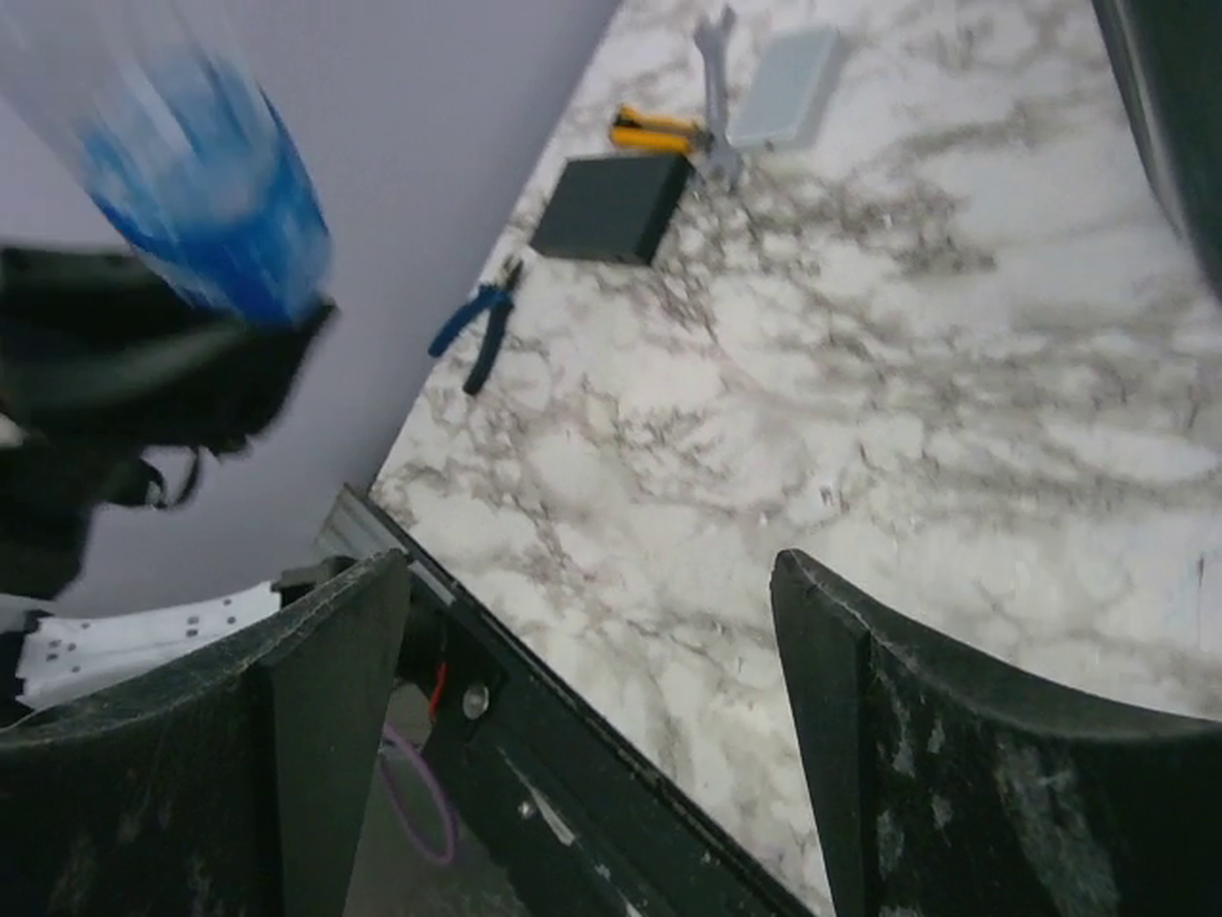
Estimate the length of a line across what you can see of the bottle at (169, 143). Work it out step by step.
True size ≈ 6.0 cm
Edges: (98, 205), (249, 76)
Size in the image = √((249 − 98)² + (205 − 76)²) = 199 px
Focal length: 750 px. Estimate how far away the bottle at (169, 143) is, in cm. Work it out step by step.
Depth = focal length × true size ÷ size in the image = 750 × 6.0 ÷ 199 = 22.6 cm
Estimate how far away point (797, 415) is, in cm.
50.8
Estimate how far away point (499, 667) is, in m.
0.612
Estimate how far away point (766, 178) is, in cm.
59.9
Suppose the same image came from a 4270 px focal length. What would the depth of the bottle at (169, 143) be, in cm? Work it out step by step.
Depth = focal length × true size ÷ size in the image = 4270 × 6.0 ÷ 199 = 128.7 cm
